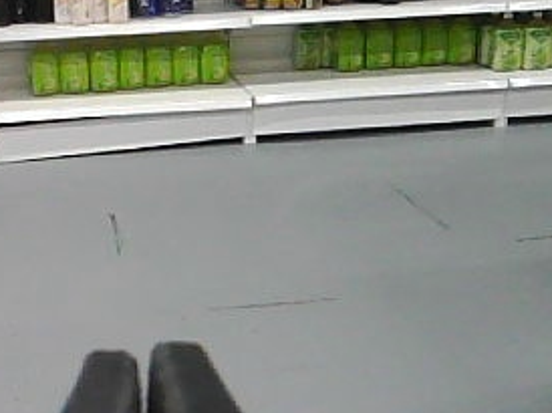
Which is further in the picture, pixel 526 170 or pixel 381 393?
pixel 526 170

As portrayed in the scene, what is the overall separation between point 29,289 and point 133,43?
124.4cm

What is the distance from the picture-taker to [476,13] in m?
3.423

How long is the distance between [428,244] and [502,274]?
0.689 feet

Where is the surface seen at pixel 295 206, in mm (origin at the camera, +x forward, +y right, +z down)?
(2734, 52, 0)

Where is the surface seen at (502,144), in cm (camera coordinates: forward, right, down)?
(330.1, 71.1, -20.1)

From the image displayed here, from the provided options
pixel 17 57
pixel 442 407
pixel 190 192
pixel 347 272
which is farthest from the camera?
pixel 17 57

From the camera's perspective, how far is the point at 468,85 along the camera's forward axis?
339.5 centimetres

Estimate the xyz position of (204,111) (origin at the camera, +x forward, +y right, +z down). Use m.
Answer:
(3.174, -0.225, -0.301)

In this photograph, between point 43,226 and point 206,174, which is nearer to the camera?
point 43,226

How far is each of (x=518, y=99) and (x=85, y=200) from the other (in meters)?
1.552

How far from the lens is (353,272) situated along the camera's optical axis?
2.351m

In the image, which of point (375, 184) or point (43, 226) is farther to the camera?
point (375, 184)

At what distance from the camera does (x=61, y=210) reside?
267.6 centimetres

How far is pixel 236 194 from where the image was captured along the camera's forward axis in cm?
282.6

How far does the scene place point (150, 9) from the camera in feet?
10.296

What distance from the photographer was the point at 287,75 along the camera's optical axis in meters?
3.498

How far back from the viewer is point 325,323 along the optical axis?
6.949 ft

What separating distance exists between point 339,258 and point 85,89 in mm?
1220

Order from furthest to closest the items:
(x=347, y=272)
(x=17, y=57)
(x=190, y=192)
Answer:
(x=17, y=57)
(x=190, y=192)
(x=347, y=272)

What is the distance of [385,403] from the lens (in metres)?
1.848

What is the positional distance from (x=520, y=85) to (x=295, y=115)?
76.5 cm

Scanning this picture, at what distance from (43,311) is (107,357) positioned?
207.3 centimetres
